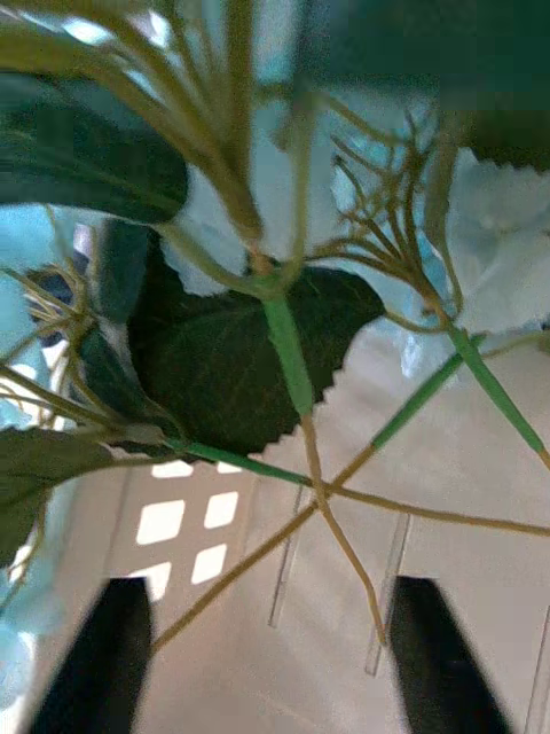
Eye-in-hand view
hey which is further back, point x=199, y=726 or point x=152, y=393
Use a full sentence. Of the two, point x=199, y=726 and point x=152, y=393, the farther is point x=199, y=726.
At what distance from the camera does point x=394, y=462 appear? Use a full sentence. The range from the camera to point x=394, y=462 is 199 mm.
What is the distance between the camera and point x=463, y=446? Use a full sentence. Seen from the camera, point x=463, y=446 lies at a depth of 189 mm.
